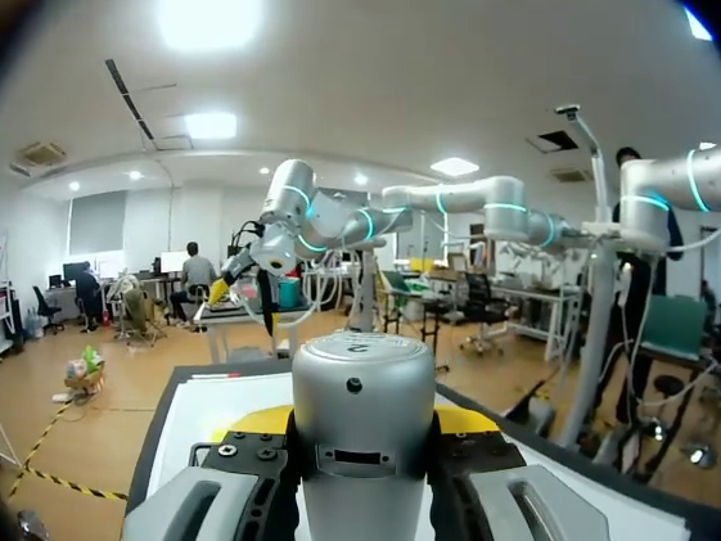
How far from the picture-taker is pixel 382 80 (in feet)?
6.585

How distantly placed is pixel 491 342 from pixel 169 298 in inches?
193.73

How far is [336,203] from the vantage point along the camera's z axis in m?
0.655

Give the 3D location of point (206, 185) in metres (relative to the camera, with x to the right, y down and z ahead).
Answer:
(-2.783, -1.579, 4.196)

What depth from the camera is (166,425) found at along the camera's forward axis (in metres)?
0.354

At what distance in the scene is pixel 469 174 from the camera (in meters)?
4.264

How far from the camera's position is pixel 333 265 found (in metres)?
4.755

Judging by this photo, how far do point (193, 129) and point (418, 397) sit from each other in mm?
3616

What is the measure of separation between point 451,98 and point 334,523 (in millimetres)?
2892

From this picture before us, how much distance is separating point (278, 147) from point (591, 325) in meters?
4.023

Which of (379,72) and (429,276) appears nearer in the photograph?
(379,72)

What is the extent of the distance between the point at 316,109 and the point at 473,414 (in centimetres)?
311.7

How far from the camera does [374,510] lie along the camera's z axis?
0.065m

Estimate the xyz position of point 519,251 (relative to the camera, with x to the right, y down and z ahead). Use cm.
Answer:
(222.4, -30.6, 334.8)

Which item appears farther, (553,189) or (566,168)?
(553,189)

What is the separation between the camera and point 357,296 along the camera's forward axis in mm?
2439

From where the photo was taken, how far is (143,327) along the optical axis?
8.697 feet

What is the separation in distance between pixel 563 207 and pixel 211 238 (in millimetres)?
6107

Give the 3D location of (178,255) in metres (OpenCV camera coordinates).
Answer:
(-3.088, -0.318, 3.863)

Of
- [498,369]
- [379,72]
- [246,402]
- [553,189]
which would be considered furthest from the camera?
[553,189]

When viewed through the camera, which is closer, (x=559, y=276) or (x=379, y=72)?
(x=379, y=72)

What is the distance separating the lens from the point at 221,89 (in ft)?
6.296

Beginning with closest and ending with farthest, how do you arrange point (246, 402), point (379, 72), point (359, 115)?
point (246, 402), point (379, 72), point (359, 115)
